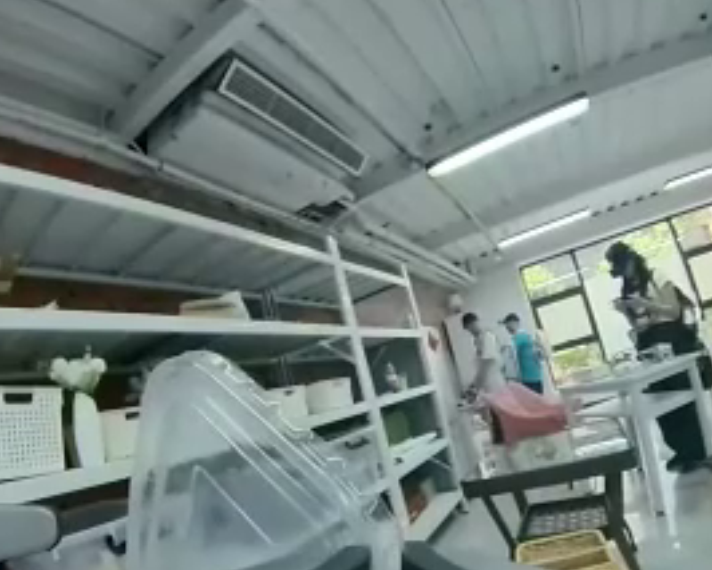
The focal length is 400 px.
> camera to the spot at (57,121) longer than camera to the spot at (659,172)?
no
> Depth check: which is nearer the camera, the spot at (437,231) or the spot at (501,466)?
Closer: the spot at (501,466)
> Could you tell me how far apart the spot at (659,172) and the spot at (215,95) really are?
I'd say 4.50 m.
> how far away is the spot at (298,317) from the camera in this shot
The depth is 2.84 m.
